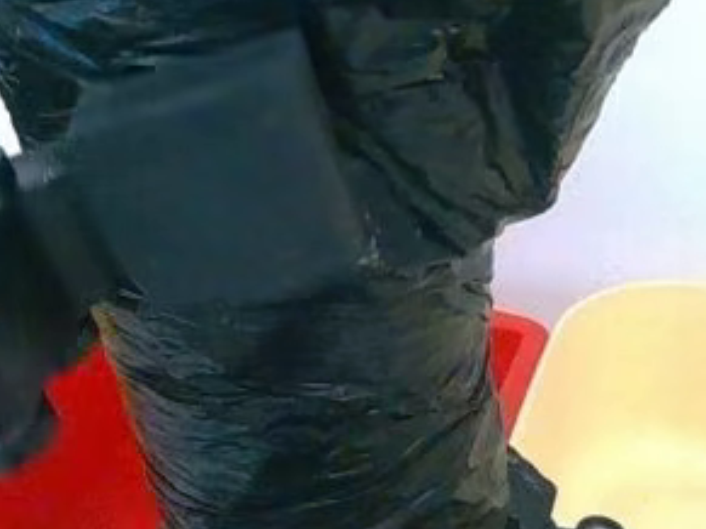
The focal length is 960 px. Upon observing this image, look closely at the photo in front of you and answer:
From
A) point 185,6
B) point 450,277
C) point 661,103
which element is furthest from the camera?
point 661,103

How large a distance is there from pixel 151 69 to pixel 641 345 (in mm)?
349

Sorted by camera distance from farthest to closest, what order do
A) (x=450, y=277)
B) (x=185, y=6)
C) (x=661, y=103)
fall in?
(x=661, y=103), (x=450, y=277), (x=185, y=6)

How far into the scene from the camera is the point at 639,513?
378 millimetres

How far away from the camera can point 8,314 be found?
0.206 ft

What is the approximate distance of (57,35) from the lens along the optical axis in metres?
0.074

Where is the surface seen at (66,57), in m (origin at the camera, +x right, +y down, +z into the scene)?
(-0.022, -0.016, 0.073)

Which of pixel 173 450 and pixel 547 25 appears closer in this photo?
pixel 547 25

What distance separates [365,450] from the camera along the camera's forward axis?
102 millimetres

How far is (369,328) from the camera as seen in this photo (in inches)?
3.63

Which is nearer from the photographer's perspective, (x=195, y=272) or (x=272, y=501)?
(x=195, y=272)

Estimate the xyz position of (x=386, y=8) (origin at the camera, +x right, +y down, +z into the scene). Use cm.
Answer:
(0.3, -2.0, 7.4)

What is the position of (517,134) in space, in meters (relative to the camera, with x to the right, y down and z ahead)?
(0.015, -0.012, 0.086)

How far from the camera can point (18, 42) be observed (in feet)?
0.240

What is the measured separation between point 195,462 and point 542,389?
0.808 ft

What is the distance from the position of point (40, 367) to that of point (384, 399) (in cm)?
4.2

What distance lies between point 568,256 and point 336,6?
0.368 metres

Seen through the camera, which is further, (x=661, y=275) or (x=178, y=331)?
(x=661, y=275)

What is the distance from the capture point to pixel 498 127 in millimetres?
84

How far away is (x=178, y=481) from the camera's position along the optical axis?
10.8 centimetres

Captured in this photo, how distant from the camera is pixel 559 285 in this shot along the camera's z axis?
43.7cm

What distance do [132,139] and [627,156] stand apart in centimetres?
35.1

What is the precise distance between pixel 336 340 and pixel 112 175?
0.029m
